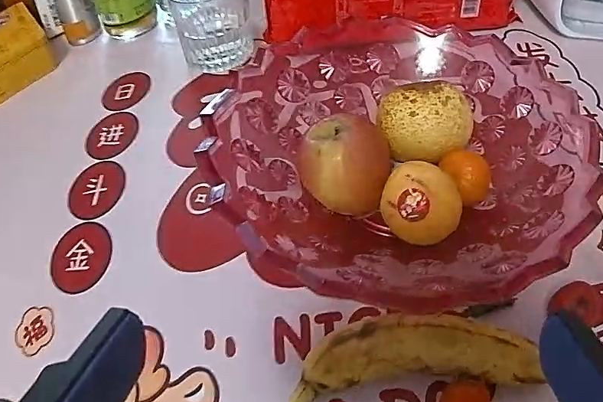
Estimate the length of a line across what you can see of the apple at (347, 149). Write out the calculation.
True span ≈ 6.8 cm
Endpoints: (326, 209), (360, 115)
Span in pixels = sqrt((360 - 326)^2 + (209 - 115)^2) = 100 px
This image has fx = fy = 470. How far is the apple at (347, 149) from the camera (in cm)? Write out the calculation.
Distance from the camera = focal length * true span / span in pixels = 470 * 6.8 / 100 = 32.0 cm
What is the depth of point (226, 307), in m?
0.295
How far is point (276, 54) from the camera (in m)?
0.369
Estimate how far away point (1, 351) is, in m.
0.263
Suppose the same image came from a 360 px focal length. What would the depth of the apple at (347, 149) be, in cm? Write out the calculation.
Distance from the camera = focal length * true span / span in pixels = 360 * 6.8 / 100 = 24.5 cm
